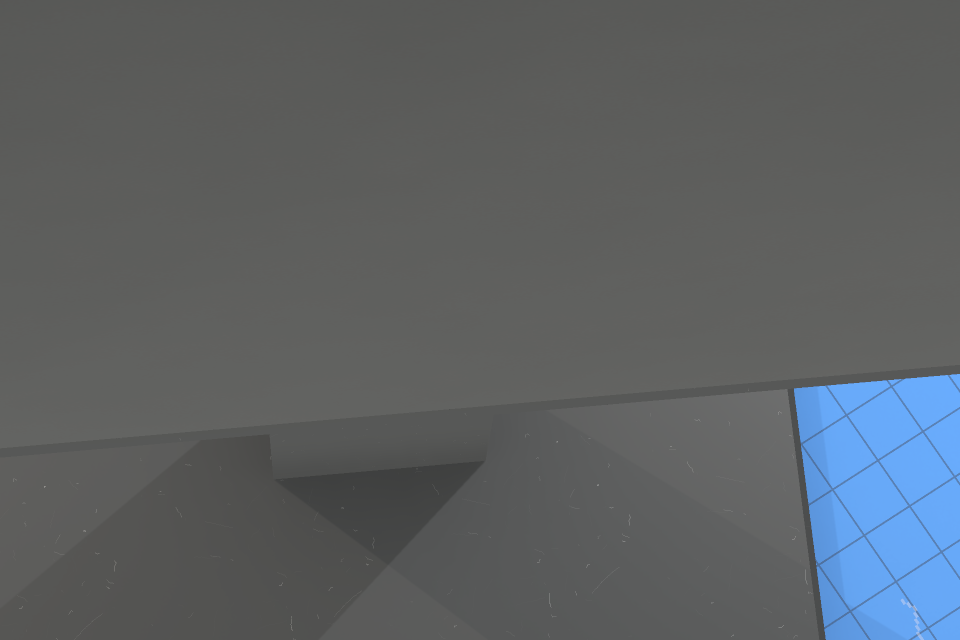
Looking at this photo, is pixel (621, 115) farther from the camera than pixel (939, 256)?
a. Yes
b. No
b
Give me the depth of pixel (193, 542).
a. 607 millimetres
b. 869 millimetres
b
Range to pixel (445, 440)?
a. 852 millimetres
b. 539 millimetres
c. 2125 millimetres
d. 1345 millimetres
a
